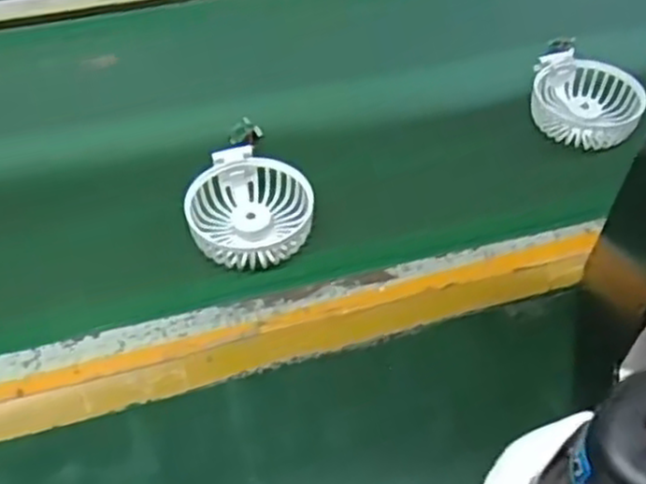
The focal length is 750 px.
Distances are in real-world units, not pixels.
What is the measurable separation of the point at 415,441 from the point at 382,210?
2.309 feet

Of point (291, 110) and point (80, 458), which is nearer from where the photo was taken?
point (80, 458)

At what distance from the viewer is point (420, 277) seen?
0.508 metres

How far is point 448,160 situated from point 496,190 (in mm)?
86

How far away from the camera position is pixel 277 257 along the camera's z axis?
0.517m

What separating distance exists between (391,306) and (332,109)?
617mm

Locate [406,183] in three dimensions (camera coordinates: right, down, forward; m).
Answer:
(0.124, -0.087, 1.114)

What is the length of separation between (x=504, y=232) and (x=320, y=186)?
11.47 inches

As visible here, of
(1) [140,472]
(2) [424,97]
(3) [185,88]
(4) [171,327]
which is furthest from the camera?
(2) [424,97]

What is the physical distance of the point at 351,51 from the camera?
3.414 feet

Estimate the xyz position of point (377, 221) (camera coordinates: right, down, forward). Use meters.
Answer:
(0.082, -0.030, 1.125)

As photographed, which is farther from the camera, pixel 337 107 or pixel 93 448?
pixel 337 107

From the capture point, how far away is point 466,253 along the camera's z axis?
0.522 meters

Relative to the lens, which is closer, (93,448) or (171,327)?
(93,448)

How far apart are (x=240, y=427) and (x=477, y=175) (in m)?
0.766

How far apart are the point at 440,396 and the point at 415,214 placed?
713 mm

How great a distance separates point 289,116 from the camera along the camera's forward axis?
1.047m

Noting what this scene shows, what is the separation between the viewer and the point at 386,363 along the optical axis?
0.467 metres

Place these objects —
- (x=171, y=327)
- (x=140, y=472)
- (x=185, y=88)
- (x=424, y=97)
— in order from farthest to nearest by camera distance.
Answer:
(x=424, y=97), (x=185, y=88), (x=171, y=327), (x=140, y=472)

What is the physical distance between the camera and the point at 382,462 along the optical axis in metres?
0.428

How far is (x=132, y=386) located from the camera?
1.484 feet

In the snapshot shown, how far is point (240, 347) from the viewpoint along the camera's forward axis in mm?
470

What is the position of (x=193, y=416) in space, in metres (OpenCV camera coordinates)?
(-0.076, 0.103, 0.440)
